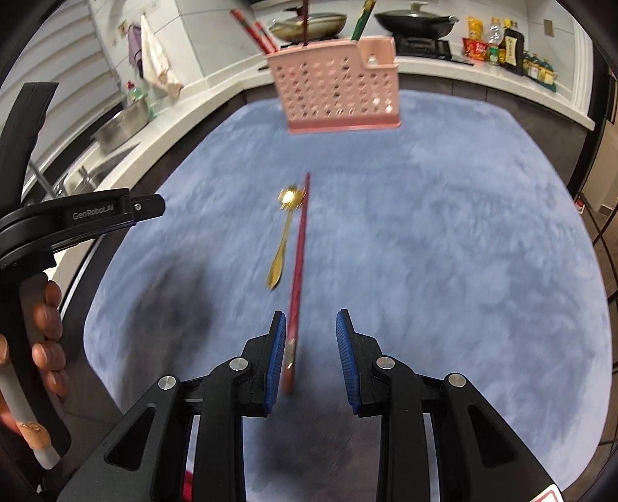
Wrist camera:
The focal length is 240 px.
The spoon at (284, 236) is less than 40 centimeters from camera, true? Yes.
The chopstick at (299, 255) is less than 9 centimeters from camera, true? No.
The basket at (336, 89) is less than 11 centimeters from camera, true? No.
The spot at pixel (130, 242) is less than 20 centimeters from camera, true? No.
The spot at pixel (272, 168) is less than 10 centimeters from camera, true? No.
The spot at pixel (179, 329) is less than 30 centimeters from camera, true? Yes.
